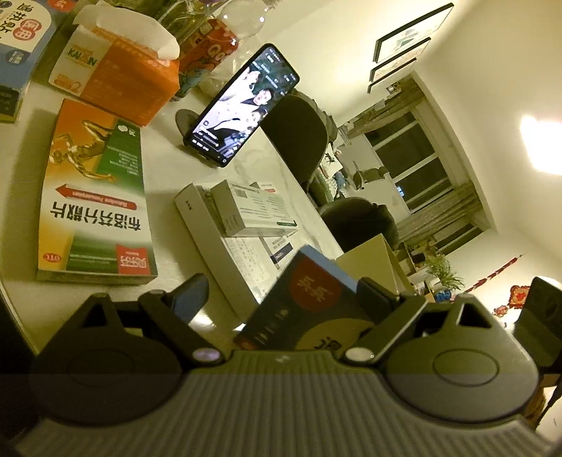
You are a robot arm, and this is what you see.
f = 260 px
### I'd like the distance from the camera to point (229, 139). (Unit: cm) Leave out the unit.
31.5

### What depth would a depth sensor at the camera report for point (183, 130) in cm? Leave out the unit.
30.5

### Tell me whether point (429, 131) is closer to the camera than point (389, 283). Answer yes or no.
no

